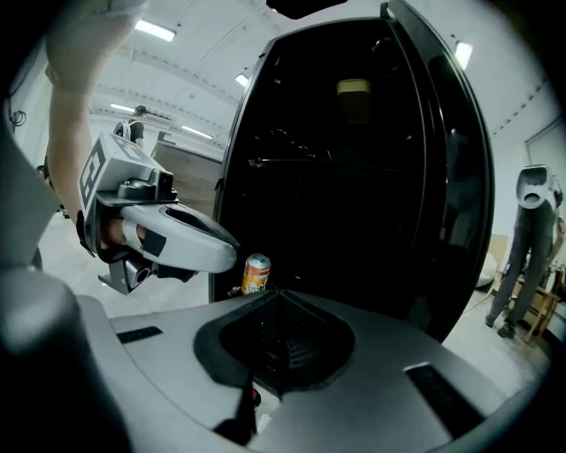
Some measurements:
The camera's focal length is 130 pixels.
The photo places the spot at pixel <176, 264> at a depth of 7.6 centimeters.
The actual distance between the spot at pixel <176, 264> and the spot at pixel <184, 153> is close to 82.2 centimeters.
The distance of the spot at pixel <267, 268> from the spot at pixel <181, 264> is about 24.6 centimeters.
From where the picture was taken, the spot at pixel <172, 162> is about 55.0 centimeters away.
The depth offset of the spot at pixel <164, 161> relative to the spot at pixel <267, 268> is 20.9 centimeters.
Depth-wise, of the spot at pixel <181, 264> and the spot at pixel <184, 153>, the nearer is the spot at pixel <181, 264>.
The direct distance between the spot at pixel <164, 161> and the spot at pixel <228, 262> works out to 79.7 centimeters.
